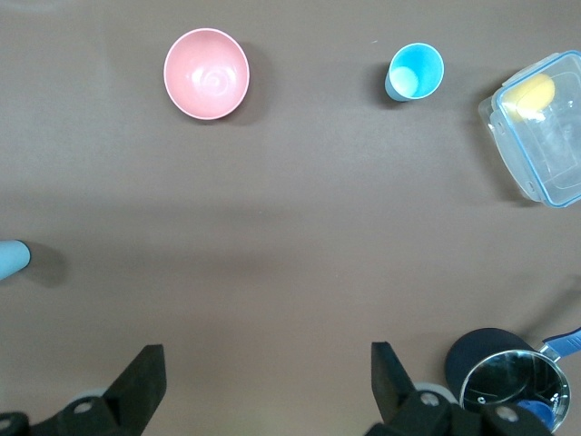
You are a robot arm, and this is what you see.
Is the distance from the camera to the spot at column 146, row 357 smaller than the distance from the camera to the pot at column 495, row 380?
yep
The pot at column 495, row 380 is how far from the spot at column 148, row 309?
63.0cm
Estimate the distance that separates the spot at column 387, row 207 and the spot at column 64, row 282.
61.3cm
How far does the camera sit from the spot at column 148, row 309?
66.2cm
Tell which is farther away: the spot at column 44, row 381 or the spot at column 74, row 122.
the spot at column 44, row 381
